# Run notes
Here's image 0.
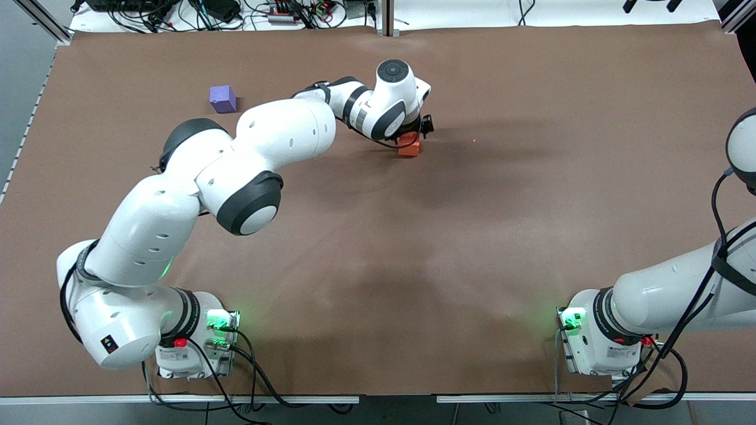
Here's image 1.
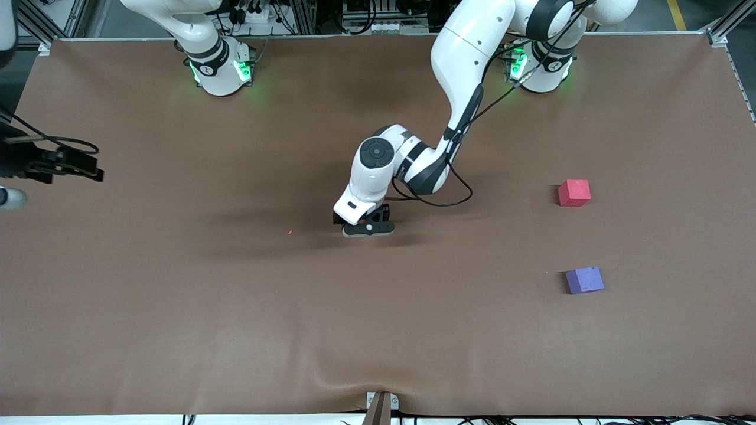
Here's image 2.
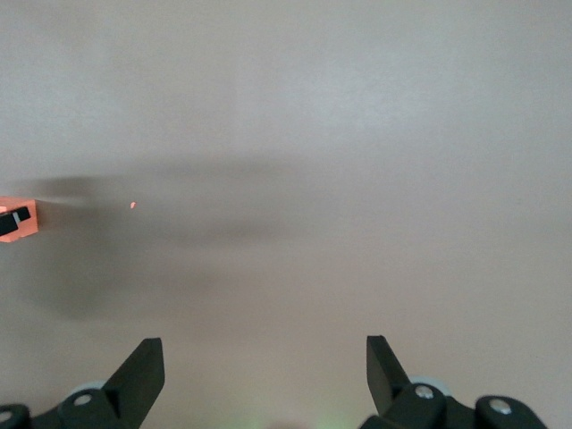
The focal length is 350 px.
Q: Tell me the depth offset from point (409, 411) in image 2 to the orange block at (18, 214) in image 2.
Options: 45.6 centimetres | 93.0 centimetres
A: 45.6 centimetres
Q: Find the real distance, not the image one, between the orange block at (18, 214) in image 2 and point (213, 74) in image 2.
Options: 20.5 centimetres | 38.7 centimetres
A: 38.7 centimetres
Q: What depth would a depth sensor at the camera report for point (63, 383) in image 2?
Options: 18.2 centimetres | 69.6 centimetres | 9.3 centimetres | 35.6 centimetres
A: 69.6 centimetres
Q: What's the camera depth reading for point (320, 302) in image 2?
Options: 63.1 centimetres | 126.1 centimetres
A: 63.1 centimetres
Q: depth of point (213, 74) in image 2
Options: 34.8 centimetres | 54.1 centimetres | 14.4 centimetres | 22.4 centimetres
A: 54.1 centimetres
